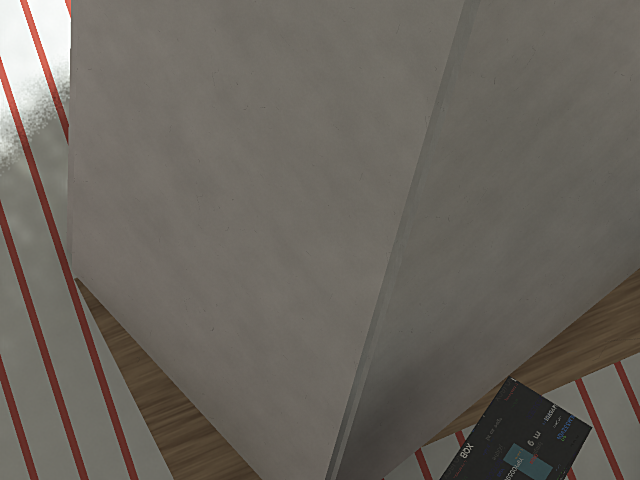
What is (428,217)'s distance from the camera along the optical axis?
44.52 inches

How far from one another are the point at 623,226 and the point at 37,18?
46.1 centimetres

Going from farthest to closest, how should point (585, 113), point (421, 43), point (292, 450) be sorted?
point (292, 450), point (585, 113), point (421, 43)

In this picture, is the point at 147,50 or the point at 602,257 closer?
the point at 147,50

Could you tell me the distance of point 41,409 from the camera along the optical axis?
1513 mm

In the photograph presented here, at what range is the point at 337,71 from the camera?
1072 mm

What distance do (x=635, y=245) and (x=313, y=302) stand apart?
35.5 cm

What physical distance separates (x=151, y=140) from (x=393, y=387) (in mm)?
203

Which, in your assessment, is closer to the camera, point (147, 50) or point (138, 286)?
point (147, 50)

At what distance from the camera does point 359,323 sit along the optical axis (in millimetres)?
1227

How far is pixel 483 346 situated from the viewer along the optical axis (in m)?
1.437

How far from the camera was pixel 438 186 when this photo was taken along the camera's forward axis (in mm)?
1103

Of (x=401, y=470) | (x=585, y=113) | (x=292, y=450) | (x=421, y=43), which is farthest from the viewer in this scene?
(x=401, y=470)

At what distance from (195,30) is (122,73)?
12.1 cm

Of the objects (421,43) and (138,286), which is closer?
(421,43)

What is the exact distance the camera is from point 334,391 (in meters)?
1.313

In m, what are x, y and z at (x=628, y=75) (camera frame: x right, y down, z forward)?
(0.161, -0.086, 1.202)

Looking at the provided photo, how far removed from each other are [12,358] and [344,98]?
51.5 cm

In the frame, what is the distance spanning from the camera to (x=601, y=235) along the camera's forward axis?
1.442m

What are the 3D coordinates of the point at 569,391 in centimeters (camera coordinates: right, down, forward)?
(16.9, 10.3, 155.9)

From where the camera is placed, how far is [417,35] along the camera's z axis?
992 mm

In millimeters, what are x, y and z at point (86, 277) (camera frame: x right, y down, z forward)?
(-156, 25, 1544)

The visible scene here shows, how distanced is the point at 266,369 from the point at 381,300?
0.198 m
